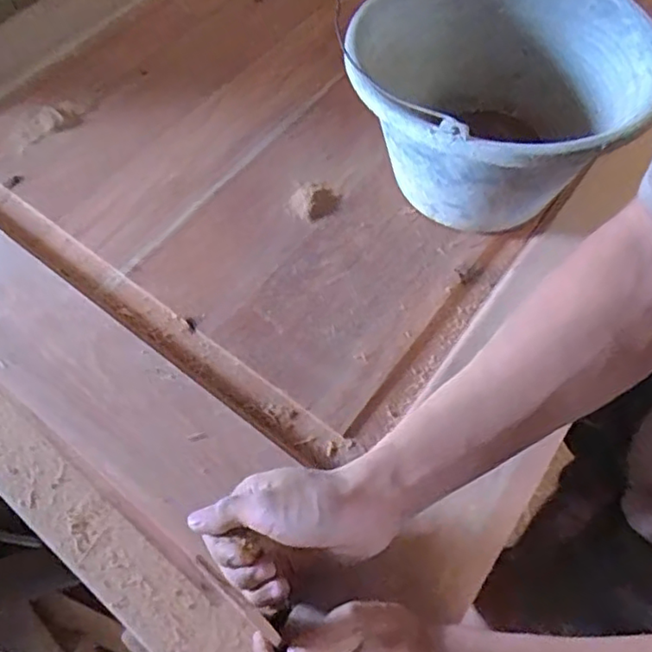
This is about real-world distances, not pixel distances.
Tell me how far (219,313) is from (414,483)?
251mm

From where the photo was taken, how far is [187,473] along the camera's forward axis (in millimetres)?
481

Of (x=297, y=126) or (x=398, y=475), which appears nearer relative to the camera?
(x=398, y=475)

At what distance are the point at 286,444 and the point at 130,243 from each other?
0.846 ft

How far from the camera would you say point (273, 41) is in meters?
0.760

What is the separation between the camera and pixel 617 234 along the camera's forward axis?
372 millimetres

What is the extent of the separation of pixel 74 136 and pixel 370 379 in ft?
1.414

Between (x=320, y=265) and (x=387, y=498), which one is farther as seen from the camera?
(x=320, y=265)

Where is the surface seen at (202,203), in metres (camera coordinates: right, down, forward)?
(-0.128, -0.128, 0.621)

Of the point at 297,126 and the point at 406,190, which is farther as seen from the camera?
the point at 297,126

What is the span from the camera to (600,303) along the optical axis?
1.226ft

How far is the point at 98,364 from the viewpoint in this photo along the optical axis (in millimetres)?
524

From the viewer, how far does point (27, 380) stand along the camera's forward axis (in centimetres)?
52.0

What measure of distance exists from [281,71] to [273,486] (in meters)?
0.524

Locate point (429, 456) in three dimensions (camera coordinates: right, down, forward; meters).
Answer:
(0.064, 0.081, 0.393)

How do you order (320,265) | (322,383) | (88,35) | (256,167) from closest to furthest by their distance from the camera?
(322,383)
(320,265)
(256,167)
(88,35)

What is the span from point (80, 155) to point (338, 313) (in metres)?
0.340

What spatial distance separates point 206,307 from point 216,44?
15.33 inches

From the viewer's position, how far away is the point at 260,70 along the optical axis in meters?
0.730

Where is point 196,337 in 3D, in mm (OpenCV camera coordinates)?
(-117, 9, 548)

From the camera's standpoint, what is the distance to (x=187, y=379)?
51.7 cm

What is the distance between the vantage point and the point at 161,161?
63.6 centimetres

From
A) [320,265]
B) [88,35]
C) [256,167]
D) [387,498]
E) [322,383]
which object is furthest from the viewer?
[88,35]
